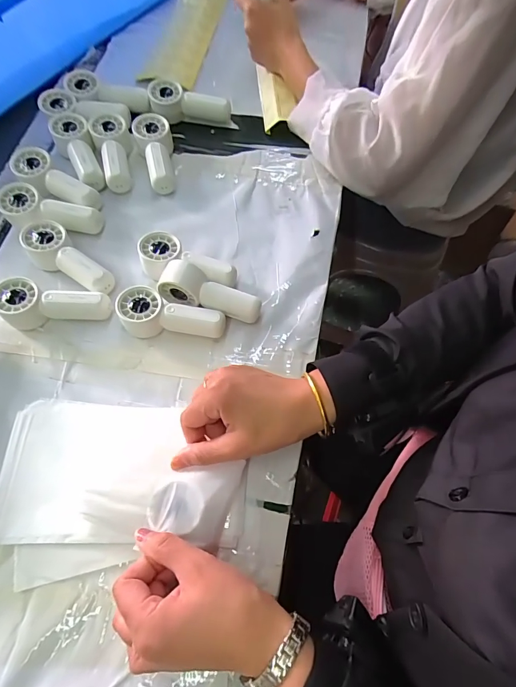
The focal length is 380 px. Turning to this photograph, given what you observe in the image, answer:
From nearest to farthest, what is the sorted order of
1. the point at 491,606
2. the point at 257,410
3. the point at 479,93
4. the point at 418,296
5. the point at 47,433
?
the point at 491,606
the point at 257,410
the point at 47,433
the point at 479,93
the point at 418,296

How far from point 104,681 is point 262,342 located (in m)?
0.326

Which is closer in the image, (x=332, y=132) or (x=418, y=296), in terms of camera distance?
(x=332, y=132)

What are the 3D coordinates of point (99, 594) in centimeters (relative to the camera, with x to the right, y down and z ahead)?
(-13.5, 21.6, 31.5)

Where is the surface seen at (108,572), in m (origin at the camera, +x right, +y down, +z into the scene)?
(-0.130, 0.200, 0.322)

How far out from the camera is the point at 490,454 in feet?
0.641

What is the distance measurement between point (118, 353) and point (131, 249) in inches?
5.58

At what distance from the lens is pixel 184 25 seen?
710mm

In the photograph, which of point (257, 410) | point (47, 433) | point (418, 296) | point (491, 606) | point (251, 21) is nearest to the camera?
point (491, 606)

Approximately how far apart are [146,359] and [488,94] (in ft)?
1.653

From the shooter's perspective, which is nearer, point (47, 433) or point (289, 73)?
point (47, 433)

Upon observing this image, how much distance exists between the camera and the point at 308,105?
0.532 m

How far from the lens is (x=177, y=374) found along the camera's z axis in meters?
0.407

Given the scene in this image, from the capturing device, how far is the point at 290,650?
23.2 cm

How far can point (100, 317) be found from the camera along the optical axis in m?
0.426

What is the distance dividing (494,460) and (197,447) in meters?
0.226

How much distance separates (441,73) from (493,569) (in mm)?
490

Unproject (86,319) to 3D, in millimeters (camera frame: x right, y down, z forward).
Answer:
(-184, -24, 428)

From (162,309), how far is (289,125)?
343 millimetres

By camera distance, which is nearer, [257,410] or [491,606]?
[491,606]

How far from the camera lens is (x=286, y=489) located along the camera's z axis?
349 mm

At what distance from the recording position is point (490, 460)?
0.194 m

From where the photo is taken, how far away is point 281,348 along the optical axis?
0.418 m
